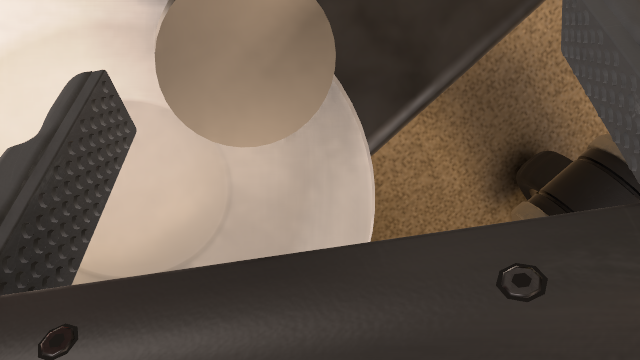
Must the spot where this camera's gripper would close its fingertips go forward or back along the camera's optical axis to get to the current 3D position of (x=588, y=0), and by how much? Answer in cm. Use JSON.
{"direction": "back", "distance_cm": 2.7}

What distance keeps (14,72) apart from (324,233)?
6.20 inches

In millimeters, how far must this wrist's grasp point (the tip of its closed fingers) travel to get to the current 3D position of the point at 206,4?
77

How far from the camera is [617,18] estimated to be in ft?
0.379

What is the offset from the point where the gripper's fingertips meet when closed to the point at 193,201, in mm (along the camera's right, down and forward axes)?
(-66, 41, 152)

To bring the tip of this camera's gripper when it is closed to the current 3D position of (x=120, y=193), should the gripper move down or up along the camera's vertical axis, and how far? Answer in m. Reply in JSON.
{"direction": "down", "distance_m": 0.036}

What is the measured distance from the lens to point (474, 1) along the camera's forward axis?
304 millimetres

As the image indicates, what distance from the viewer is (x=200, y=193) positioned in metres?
0.301

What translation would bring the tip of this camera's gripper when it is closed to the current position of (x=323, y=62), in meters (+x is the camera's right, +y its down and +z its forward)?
(-0.001, -0.014, 0.077)

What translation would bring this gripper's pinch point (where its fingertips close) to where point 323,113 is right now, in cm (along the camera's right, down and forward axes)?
(-0.1, 0.0, 12.1)

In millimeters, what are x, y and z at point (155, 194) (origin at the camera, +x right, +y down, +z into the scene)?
(-81, 7, 295)

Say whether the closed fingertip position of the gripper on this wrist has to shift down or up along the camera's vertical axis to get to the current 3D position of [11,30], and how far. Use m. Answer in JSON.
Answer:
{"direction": "up", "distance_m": 0.029}

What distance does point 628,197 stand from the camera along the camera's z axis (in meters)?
0.405

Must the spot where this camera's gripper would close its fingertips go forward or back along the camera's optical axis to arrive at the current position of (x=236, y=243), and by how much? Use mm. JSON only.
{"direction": "forward", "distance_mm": 163}

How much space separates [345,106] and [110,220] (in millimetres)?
130

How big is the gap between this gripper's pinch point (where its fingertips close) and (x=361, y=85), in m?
0.159

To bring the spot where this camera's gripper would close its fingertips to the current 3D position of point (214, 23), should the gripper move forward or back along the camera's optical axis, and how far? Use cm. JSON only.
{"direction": "forward", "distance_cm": 6.1}

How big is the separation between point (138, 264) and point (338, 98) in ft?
0.453

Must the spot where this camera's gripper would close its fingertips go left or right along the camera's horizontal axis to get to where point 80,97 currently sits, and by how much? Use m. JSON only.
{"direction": "left", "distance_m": 0.059}

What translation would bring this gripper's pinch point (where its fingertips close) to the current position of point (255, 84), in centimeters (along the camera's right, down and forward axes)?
(-2.6, -0.5, 7.3)
